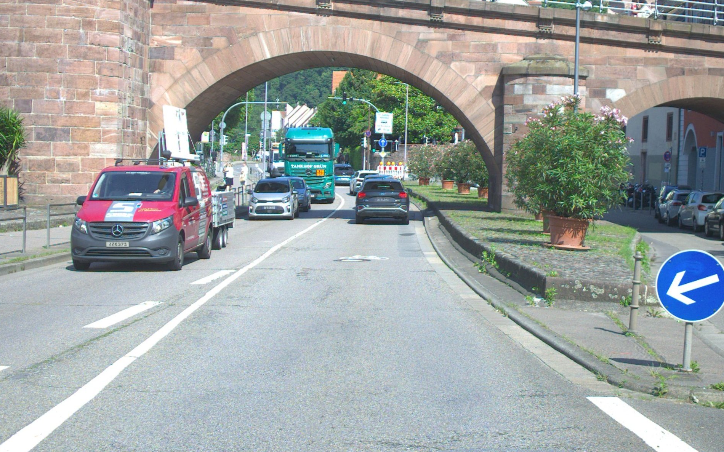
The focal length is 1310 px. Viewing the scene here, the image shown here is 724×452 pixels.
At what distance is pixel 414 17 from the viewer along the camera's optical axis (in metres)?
42.7

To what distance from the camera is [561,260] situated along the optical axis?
64.6 ft

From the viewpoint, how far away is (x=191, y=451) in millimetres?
7809

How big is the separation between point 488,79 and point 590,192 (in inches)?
770

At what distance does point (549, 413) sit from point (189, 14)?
117 ft

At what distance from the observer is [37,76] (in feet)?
125

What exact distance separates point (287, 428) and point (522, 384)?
2.67 metres

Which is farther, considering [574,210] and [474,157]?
[474,157]

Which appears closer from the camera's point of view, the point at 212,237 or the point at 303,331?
the point at 303,331

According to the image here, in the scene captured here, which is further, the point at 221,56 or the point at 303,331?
the point at 221,56

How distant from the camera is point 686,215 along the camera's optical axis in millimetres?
50034

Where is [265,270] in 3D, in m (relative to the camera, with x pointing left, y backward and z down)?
(1.67, -22.48, 0.75)

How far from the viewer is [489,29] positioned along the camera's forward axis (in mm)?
42611

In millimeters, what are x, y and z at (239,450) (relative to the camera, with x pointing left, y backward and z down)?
(723, -7739, 1321)

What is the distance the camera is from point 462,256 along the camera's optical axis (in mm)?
25708

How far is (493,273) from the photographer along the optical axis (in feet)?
70.2

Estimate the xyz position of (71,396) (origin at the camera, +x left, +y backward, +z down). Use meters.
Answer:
(2.15, -9.68, 1.26)

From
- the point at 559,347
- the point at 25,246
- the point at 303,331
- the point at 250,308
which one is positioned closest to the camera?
the point at 559,347

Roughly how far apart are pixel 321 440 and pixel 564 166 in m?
16.4

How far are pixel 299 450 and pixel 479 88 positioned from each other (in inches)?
1401

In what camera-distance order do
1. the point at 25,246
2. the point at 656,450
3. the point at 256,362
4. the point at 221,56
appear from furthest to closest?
1. the point at 221,56
2. the point at 25,246
3. the point at 256,362
4. the point at 656,450

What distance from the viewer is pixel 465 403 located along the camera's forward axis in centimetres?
950

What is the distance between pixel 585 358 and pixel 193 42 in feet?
108
